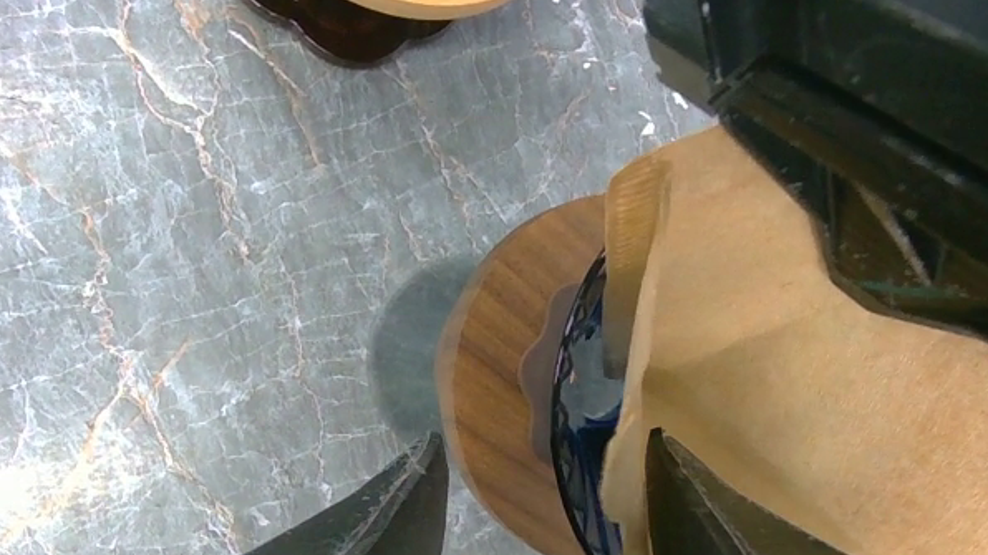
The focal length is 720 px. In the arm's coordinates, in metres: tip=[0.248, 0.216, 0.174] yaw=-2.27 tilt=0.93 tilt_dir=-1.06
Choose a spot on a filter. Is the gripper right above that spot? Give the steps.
Filter: at (866, 418)
Where the gripper would land: (501, 436)
Error right in the picture ≈ 0.064 m
Error up in the picture ≈ 0.006 m
Picture right, in the arm's axes = (cos(yaw), sin(yaw)) = (cos(-2.27), sin(-2.27)) = (-0.644, -0.765)
Picture up, in the arm's axes = (-sin(yaw), cos(yaw)) = (0.765, -0.644)
Move = error right * picture right + error up * picture up = 0.064 * (-0.644, -0.765) + 0.006 * (0.765, -0.644) = (-0.037, -0.053) m
Goal = tip + move = (0.248, 0.216) + (-0.037, -0.053) = (0.211, 0.163) m
Length of the move = sqrt((-0.037)^2 + (-0.053)^2) = 0.065 m
Lined up (within 0.02 m)? 0.065 >= 0.02, so no
